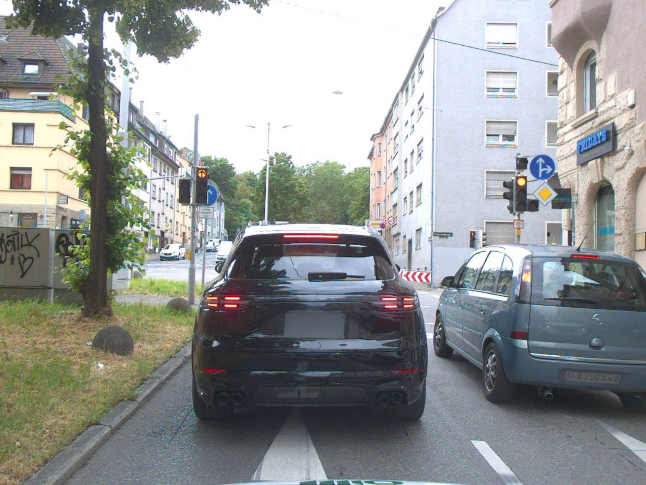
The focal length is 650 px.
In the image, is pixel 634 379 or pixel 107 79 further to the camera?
pixel 107 79

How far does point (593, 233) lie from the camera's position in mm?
16349

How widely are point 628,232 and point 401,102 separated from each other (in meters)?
38.0

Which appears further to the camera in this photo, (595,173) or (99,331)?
(595,173)

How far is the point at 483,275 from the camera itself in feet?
25.3

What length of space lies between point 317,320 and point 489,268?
2.43 m

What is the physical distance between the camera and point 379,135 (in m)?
65.1

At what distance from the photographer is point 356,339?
15.8 ft

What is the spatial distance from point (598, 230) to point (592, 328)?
1106 cm

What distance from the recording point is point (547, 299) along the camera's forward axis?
6250mm

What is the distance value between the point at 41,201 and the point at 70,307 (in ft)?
129

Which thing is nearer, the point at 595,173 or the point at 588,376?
the point at 588,376

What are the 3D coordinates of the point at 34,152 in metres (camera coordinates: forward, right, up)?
(46.11, -20.53, 6.07)

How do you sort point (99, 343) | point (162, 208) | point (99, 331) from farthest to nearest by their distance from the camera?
point (162, 208)
point (99, 331)
point (99, 343)

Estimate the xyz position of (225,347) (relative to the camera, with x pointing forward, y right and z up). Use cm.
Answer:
(490, -73, -75)

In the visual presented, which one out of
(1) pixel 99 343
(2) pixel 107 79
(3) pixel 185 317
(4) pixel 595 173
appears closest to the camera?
(1) pixel 99 343

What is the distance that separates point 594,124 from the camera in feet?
52.2

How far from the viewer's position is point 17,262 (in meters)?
12.2

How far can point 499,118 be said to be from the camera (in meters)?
36.6

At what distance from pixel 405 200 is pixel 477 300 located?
41902 mm

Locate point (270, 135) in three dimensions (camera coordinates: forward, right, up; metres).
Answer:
(46.99, -3.78, 7.35)

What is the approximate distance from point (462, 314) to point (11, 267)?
8.62 meters

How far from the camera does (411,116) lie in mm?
46481
